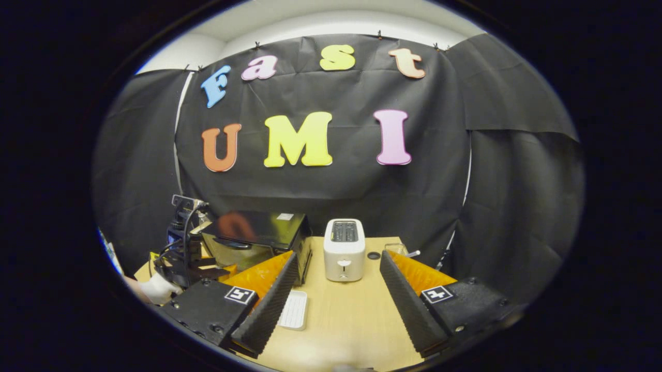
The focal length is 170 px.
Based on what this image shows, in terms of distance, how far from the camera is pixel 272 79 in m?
0.678

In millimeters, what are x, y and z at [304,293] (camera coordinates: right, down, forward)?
(-76, 315, 362)

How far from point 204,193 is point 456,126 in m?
1.550

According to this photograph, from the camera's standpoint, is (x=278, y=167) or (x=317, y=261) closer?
(x=317, y=261)

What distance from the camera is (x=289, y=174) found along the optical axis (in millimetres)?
799

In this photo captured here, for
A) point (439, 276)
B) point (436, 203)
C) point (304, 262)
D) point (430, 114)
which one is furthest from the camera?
point (436, 203)

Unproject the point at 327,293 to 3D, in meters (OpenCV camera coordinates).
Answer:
(-0.014, 0.334, 0.387)

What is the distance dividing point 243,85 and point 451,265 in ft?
5.687

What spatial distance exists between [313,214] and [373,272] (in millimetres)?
452

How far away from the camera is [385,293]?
0.375 metres

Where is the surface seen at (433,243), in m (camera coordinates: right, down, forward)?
(0.597, 0.360, 0.804)

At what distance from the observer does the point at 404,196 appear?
2.496 ft

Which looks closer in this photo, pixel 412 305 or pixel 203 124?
pixel 412 305

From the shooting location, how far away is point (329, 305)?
0.342 m

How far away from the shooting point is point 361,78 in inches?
25.62

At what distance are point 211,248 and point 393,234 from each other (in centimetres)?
82.8

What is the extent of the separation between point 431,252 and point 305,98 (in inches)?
47.80

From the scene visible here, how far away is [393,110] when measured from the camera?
666 millimetres

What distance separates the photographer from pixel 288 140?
0.768 m

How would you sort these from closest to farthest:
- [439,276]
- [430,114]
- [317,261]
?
1. [439,276]
2. [317,261]
3. [430,114]

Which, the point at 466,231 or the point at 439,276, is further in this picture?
the point at 466,231

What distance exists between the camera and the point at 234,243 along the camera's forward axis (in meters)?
0.365

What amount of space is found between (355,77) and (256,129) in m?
0.599
